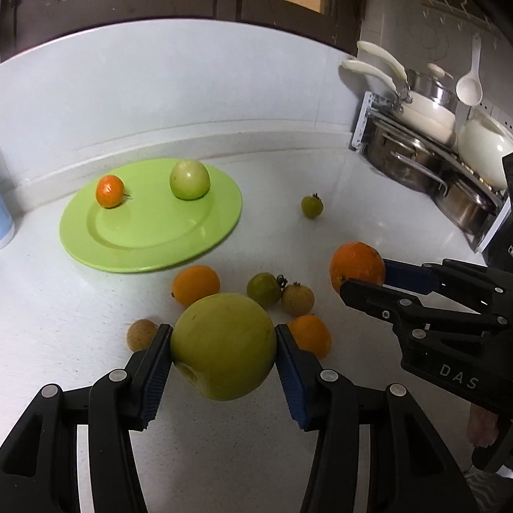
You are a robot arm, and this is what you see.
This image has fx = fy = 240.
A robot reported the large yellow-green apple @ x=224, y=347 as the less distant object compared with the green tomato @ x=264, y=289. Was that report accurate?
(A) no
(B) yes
(B)
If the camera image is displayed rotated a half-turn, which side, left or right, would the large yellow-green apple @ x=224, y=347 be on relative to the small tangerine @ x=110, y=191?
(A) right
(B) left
(B)
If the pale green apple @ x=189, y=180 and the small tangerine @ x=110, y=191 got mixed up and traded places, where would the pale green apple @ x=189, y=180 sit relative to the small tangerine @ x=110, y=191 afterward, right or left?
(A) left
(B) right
(A)
